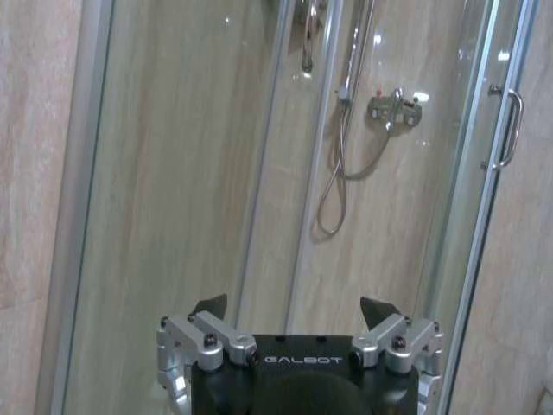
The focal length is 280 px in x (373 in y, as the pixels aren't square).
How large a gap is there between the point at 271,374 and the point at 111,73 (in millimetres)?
616

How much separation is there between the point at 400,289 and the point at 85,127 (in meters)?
1.082

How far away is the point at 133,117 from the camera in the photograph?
62.9 centimetres

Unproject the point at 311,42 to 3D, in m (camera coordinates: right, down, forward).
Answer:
(0.051, -0.203, 0.447)

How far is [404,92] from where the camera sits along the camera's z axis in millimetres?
1130

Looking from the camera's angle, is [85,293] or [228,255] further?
[228,255]

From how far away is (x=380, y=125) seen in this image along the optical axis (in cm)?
114.5

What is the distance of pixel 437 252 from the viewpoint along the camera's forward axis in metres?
1.019

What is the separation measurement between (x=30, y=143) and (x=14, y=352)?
29.0 centimetres

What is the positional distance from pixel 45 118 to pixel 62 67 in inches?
3.01

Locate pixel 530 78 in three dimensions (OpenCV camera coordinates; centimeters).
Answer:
(89.8, -35.8, 99.5)

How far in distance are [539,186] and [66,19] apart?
4.610 feet

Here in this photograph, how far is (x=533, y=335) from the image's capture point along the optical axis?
3.224ft

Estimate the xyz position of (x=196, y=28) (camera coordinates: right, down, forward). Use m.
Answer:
(-0.156, -0.258, 0.526)

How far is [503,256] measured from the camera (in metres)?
1.013

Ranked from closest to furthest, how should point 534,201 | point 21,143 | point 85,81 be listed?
point 21,143, point 85,81, point 534,201

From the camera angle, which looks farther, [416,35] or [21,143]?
[416,35]

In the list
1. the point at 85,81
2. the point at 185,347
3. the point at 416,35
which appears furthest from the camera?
the point at 416,35

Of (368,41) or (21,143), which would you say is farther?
(368,41)

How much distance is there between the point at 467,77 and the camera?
104.7cm

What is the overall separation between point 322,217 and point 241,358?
1087 mm

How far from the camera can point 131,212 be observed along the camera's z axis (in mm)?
638

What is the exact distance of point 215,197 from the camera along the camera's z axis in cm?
100.2
